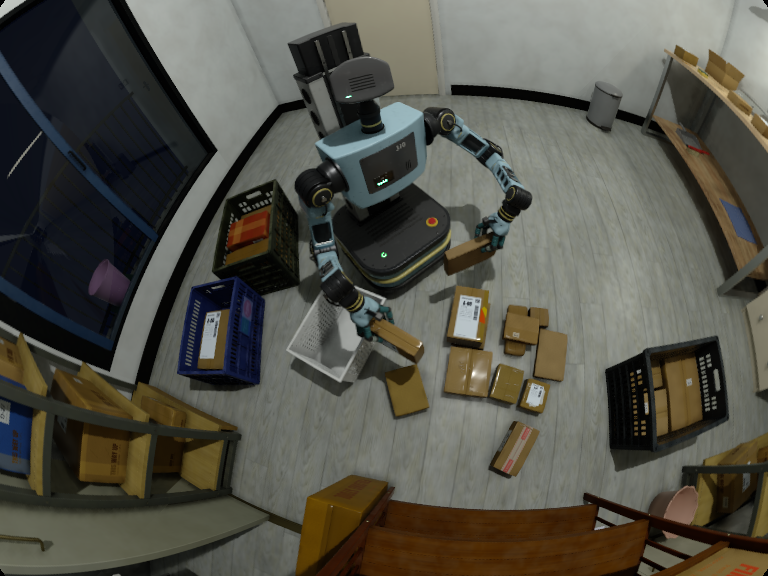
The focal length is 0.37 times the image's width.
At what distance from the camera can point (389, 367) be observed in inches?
45.22

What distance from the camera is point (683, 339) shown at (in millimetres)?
880

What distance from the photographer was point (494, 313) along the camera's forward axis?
3.837 feet

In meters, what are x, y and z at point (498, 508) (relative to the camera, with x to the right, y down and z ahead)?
(0.437, 0.841, 0.806)

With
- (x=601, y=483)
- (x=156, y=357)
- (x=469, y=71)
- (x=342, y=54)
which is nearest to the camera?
(x=342, y=54)

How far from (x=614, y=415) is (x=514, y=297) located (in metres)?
0.711

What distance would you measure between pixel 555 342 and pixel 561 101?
7.075 feet

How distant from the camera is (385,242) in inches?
44.42

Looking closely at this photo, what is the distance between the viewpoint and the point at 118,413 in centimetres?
59.1

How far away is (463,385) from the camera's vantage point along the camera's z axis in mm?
989

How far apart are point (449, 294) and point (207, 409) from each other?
133.2cm

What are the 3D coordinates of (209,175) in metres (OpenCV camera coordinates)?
(-1.285, -0.828, 1.730)

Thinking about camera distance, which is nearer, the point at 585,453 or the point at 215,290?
the point at 585,453

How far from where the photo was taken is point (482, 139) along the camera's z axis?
0.920m

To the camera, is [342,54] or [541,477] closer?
[342,54]

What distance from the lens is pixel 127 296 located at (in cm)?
118.7

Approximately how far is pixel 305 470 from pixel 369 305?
0.800 meters

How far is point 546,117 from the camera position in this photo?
1755mm

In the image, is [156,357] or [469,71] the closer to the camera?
[156,357]

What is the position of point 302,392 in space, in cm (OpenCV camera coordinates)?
(-35.5, 45.5, 115.8)

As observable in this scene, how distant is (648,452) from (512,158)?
5.917ft

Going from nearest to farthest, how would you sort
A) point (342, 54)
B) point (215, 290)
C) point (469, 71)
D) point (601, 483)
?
point (342, 54) → point (601, 483) → point (215, 290) → point (469, 71)

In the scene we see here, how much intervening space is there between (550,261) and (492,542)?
1196 mm
